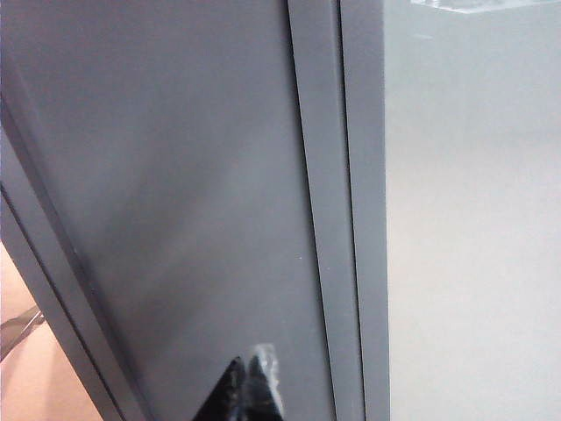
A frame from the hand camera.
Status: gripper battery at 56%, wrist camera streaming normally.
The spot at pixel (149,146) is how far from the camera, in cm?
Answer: Around 29.0 cm.
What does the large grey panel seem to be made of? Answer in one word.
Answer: Metal
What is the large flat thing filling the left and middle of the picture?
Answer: A grey panel
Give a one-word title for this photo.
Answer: Panel
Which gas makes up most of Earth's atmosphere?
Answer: Nitrogen
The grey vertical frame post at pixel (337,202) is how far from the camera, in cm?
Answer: It's about 30.0 cm away.
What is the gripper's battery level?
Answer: 56%
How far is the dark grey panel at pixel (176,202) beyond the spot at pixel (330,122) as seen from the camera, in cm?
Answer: Around 4.2 cm, I think.
